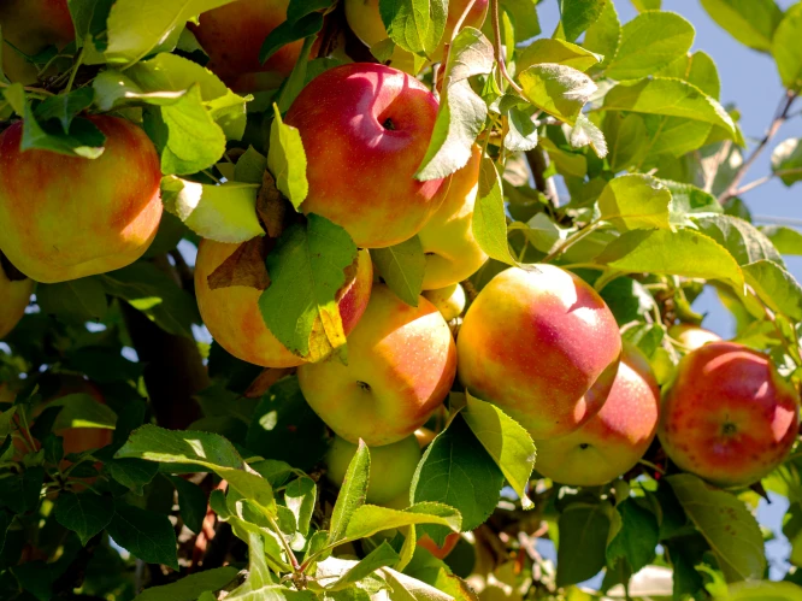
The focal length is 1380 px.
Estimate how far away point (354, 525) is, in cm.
58.3
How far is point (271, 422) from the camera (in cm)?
73.5
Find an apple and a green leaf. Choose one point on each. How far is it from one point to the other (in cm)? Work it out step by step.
Apple: at (367, 152), depth: about 59.0 cm
Green leaf: at (198, 455), depth: about 57.4 cm
Offset in the image plane: about 14.6 cm
Depth offset = 59.0 - 57.4 = 1.6 cm
Straight-line distance = sqrt(offset in the image plane^2 + depth offset^2) = sqrt(14.6^2 + 1.6^2) = 14.7 cm
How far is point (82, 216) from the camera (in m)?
0.56
